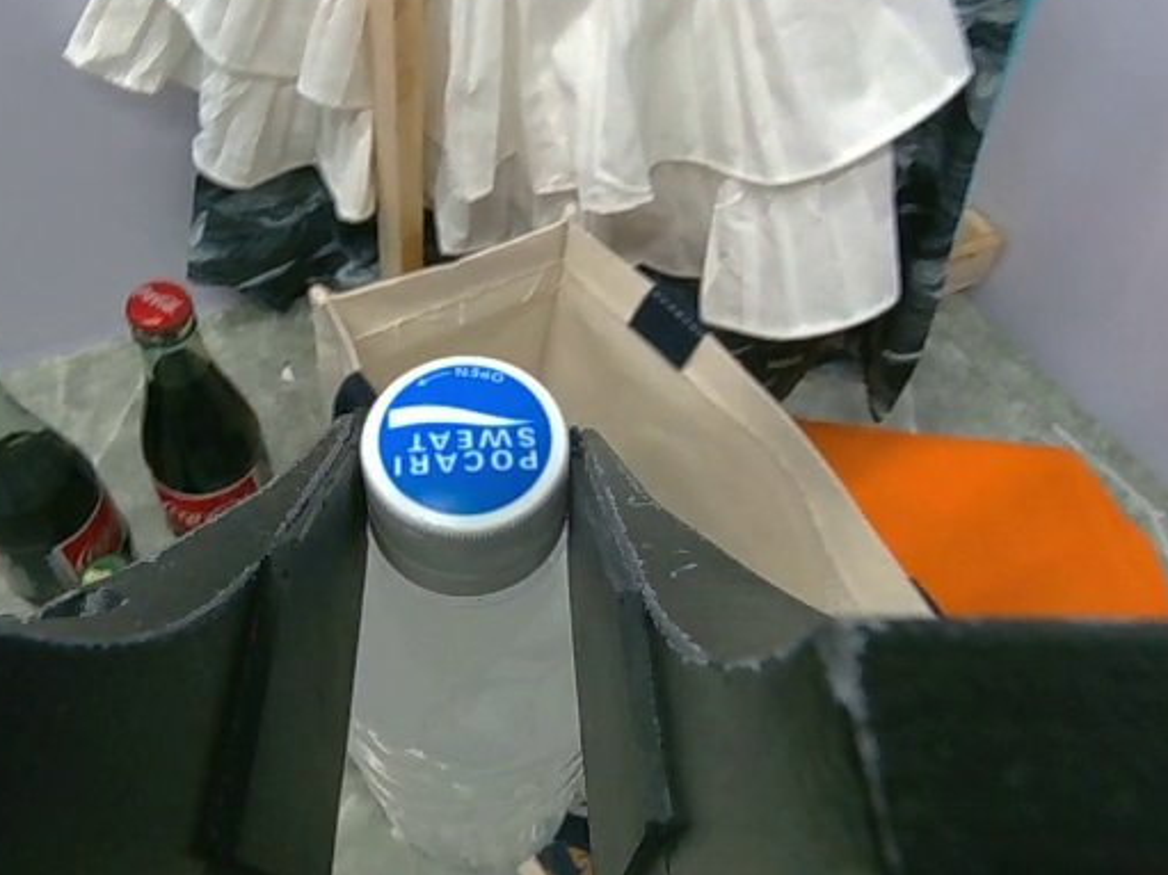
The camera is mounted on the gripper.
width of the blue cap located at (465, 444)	3 cm
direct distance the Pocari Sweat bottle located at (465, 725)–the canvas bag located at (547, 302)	34 cm
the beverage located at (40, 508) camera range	41 cm
